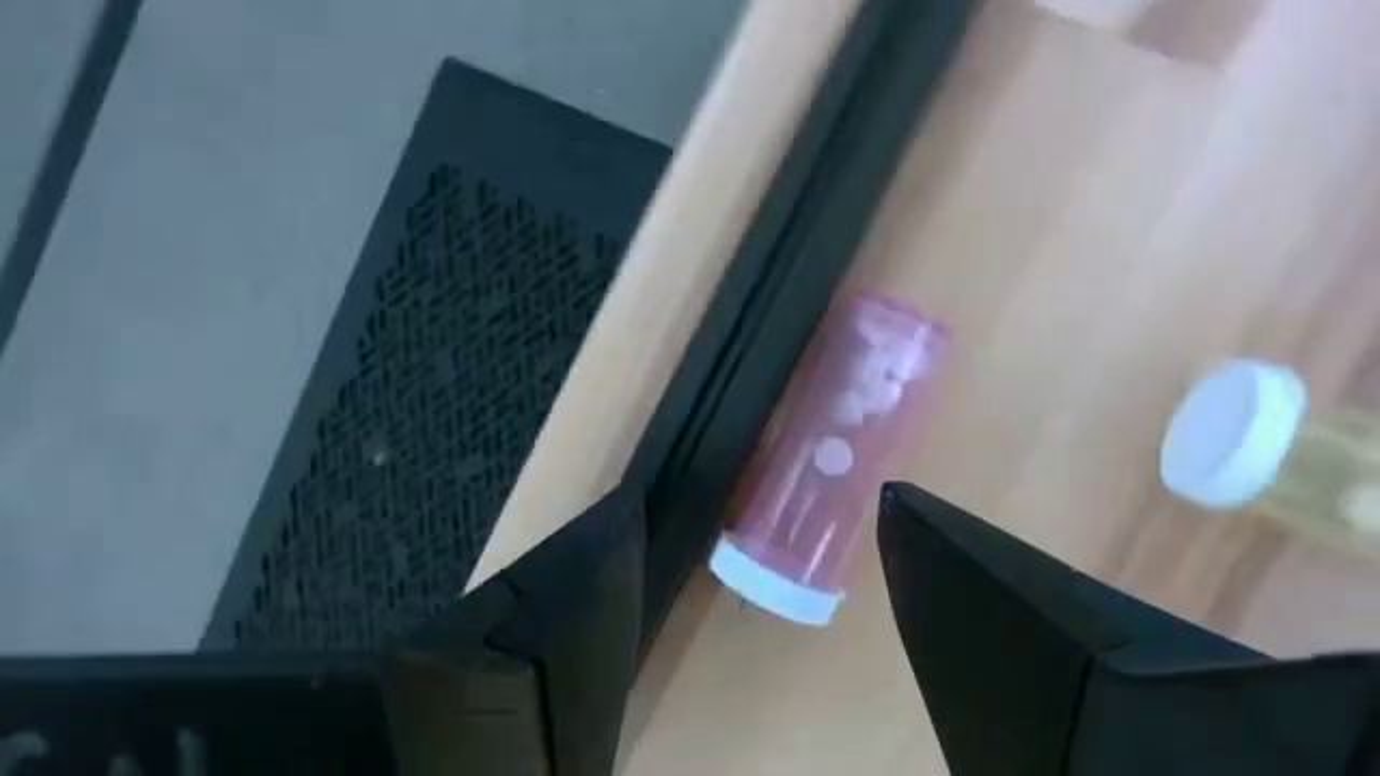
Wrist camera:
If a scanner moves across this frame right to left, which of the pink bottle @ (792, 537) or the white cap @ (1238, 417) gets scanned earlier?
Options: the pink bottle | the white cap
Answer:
the white cap
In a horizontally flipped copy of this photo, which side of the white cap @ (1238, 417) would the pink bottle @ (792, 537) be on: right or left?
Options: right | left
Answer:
right
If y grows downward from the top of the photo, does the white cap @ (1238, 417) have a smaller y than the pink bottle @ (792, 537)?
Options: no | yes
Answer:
yes
